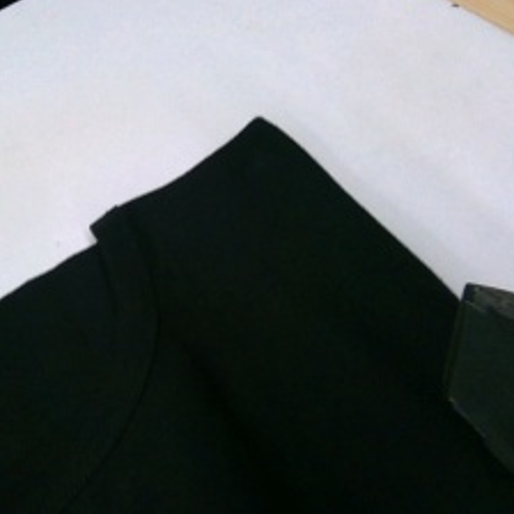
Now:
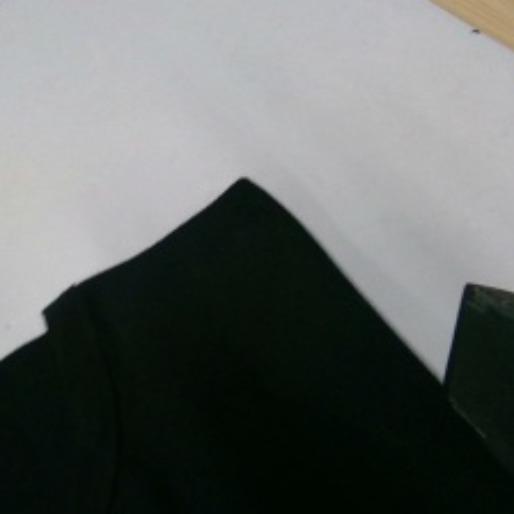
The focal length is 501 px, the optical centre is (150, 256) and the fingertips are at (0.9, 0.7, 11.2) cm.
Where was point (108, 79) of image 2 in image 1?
[140, 49]
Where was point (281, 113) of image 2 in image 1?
[289, 69]
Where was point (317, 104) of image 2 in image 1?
[320, 62]
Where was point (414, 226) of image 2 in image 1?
[403, 156]
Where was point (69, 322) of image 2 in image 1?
[115, 236]
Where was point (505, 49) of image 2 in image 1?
[479, 19]
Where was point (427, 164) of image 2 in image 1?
[413, 108]
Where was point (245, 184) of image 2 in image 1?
[260, 122]
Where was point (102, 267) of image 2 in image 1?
[140, 191]
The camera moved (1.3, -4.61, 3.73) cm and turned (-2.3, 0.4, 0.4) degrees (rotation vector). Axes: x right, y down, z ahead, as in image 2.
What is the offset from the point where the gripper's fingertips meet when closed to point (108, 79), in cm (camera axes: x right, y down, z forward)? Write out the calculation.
In image 1: (140, 49)
Lens distortion: small
With the camera's turn undone = (140, 49) rotated by (2.3, -0.4, -0.4) degrees = (135, 25)
Shift in y = 25 - 79 = -54 px
Pixels from centre = 25 - 256 = -231 px
Depth = (focal length · move down - pixels from centre · move ahead) / shift = (501 · (-4.61) - (-231) · 3.73) / (-54) = (-2309.61 - (-861.63)) / (-54) = -1447.98 / (-54) = 26.8 cm
Right of the camera = (x - centre x) · depth / focal length = (108 - 150) · 26.8 / 501 = -2.2 cm
Down from the camera = (y - centre y) · depth / focal length = (79 - 256) · 26.8 / 501 = -9.5 cm
Offset = (right, down, depth) - fingertips = (-2.2, -9.5, 26.8) - (0.9, 0.7, 11.2) = (-3.1, -10.2, 15.6) cm
Is that point where the fingertips would close? no
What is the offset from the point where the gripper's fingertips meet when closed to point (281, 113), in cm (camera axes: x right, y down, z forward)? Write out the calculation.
In image 1: (289, 69)
Lens distortion: small
With the camera's turn undone = (289, 69) rotated by (2.3, -0.4, -0.4) degrees = (286, 45)
Shift in y = 45 - 113 = -68 px
Pixels from centre = 45 - 256 = -211 px
Depth = (focal length · move down - pixels from centre · move ahead) / shift = (501 · (-4.61) - (-211) · 3.73) / (-68) = (-2309.61 - (-787.03)) / (-68) = -1522.58 / (-68) = 22.4 cm
Right of the camera = (x - centre x) · depth / focal length = (281 - 150) · 22.4 / 501 = 5.9 cm
Down from the camera = (y - centre y) · depth / focal length = (113 - 256) · 22.4 / 501 = -6.4 cm
Offset = (right, down, depth) - fingertips = (5.9, -6.4, 22.4) - (0.9, 0.7, 11.2) = (5.0, -7.1, 11.2) cm
Is that point where the fingertips would close? no
